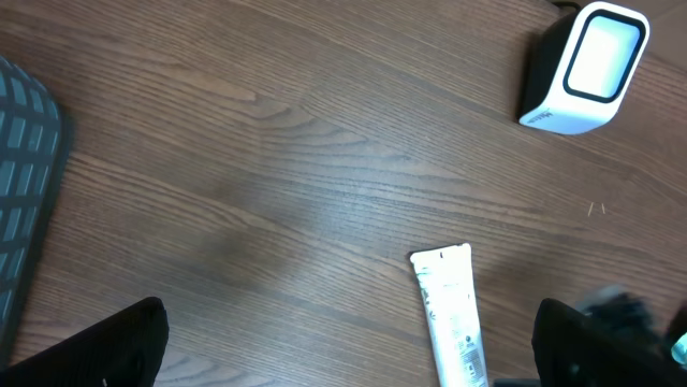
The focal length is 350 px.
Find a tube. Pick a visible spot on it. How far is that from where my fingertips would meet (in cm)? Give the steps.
Where the fingertips would meet: at (340, 318), depth ≈ 9.5 cm
Tube: at (442, 264), depth ≈ 40.7 cm
Ahead = object depth − fingertip depth = 40.7 − 9.5 = 31.2 cm
Right of the fingertips ≈ 11.6 cm
Down from the fingertips ≈ 4.8 cm
Straight-line distance = √(ahead² + right² + down²) = √(31.2² + 11.6² + 4.8²) = 33.6 cm
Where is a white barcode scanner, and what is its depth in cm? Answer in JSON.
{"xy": [587, 53], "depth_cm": 36.0}
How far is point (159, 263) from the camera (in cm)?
35.8
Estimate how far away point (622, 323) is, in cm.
45.0
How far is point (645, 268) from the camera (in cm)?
45.7
